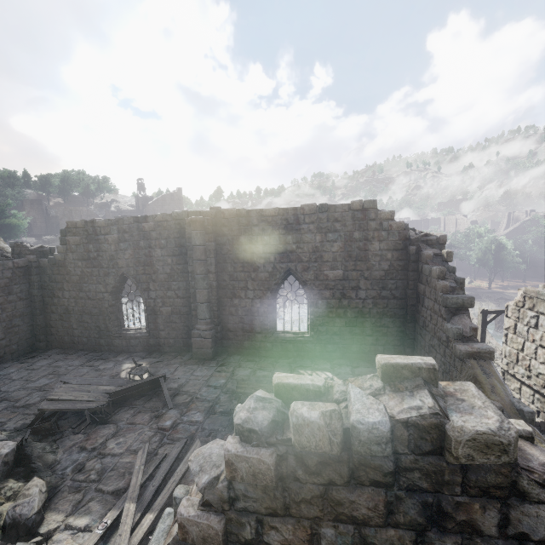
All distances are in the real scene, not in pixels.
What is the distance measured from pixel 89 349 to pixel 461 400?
55.5 ft

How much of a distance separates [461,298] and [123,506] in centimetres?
1013

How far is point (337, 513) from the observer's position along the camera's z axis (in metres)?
2.73

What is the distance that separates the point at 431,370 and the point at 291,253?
9498 mm

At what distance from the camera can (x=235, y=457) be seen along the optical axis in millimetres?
2762

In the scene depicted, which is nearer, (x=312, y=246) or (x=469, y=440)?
(x=469, y=440)

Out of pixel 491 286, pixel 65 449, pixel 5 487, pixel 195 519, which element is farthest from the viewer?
pixel 491 286

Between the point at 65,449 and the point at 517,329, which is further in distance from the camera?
the point at 517,329

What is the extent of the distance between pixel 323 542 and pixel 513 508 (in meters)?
1.82

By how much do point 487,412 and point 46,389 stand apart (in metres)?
14.3

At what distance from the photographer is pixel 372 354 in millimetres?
12125

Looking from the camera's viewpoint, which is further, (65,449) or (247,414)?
(65,449)

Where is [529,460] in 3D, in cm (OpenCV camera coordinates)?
(239, 175, 254)

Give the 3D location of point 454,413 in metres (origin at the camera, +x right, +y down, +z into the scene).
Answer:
(1.68, 1.30, 2.52)

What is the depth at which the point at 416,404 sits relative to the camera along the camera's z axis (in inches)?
101

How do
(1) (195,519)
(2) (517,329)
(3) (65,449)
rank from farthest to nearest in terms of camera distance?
(2) (517,329) → (3) (65,449) → (1) (195,519)

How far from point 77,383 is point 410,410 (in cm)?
1118

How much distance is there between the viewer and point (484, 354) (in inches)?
288

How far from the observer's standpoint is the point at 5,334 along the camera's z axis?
1330 centimetres

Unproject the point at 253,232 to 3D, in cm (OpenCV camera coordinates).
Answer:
(-86, -178, 1227)

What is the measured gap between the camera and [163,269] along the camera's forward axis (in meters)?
13.2

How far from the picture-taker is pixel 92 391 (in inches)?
376

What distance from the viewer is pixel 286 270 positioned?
40.0 ft
